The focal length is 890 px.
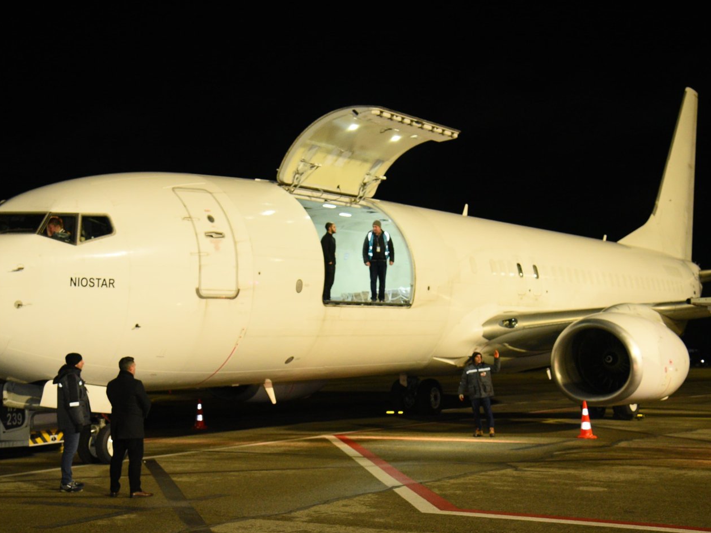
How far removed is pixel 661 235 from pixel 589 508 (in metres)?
18.9

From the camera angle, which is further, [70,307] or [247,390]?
[247,390]

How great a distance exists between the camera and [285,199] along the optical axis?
11820 mm

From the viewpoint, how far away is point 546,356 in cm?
1621

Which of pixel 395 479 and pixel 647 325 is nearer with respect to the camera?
pixel 395 479

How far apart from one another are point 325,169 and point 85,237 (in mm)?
4150

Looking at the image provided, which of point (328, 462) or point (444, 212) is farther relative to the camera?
point (444, 212)

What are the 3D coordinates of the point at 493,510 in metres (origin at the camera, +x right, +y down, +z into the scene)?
(1.05, 1.86, 6.82)

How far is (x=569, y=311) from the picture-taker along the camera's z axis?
48.9 ft

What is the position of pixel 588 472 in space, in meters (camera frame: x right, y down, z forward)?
(2.29, 2.02, 8.78)

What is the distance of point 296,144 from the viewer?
12.0 metres

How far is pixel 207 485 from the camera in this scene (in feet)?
26.7

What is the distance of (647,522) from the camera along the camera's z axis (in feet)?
20.9

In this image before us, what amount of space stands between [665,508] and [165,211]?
614cm

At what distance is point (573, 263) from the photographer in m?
18.2

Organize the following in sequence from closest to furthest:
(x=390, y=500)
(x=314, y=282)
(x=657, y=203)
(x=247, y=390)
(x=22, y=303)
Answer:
(x=390, y=500)
(x=22, y=303)
(x=314, y=282)
(x=247, y=390)
(x=657, y=203)

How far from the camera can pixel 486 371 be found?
41.1 feet

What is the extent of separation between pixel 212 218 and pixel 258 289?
1.02 m

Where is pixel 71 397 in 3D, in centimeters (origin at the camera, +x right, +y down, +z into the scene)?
(-256, 118, 795)

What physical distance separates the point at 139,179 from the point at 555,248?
9.98m

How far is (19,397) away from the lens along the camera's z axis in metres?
9.35

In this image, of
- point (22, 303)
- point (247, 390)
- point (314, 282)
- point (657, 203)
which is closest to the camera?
point (22, 303)

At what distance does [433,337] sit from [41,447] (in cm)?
596
